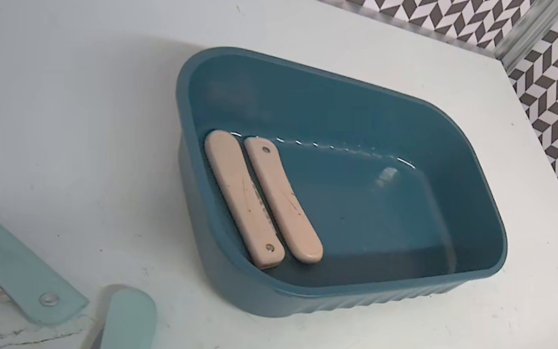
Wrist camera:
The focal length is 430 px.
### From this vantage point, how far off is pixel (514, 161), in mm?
Roughly 557 mm from the viewpoint.

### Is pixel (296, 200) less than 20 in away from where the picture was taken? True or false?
true

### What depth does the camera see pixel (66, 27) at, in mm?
Somewhere near 379 mm.

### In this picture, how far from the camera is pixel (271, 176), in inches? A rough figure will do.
Somewhere near 14 in.

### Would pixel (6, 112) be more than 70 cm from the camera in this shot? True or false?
false

